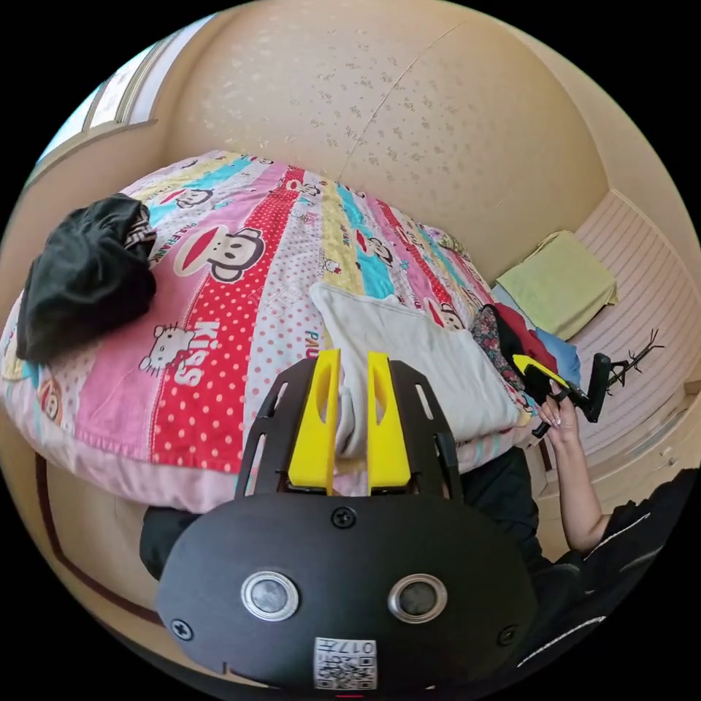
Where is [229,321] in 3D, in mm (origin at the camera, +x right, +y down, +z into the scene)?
(-191, -57, 285)

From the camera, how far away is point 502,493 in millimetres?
412

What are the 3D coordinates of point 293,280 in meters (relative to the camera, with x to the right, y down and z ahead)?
(-0.122, -0.158, 0.393)

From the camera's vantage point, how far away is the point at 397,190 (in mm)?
1233

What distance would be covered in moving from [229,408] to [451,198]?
196.7cm

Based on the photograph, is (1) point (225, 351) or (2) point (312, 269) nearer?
(1) point (225, 351)

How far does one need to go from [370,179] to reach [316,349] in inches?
59.94

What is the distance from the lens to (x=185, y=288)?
277mm

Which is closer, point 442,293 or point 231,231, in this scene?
point 231,231

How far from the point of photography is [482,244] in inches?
65.14

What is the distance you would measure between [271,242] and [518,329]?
898 millimetres

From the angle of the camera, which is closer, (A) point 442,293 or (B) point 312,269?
(B) point 312,269

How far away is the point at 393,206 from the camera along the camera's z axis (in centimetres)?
134.0

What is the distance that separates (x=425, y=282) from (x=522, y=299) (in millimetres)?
1924

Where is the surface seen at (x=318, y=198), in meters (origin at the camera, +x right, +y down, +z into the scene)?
(-0.160, -0.727, 0.771)

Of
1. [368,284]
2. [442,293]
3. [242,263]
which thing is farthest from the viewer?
[442,293]

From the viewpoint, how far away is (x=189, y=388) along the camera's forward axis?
20.4cm

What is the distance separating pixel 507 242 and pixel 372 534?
2595 mm

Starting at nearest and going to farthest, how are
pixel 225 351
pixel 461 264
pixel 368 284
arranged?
pixel 225 351
pixel 368 284
pixel 461 264

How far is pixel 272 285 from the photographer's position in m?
0.364

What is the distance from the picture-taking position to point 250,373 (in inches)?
9.92

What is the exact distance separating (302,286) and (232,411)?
10.83 inches

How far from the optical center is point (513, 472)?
0.449 m
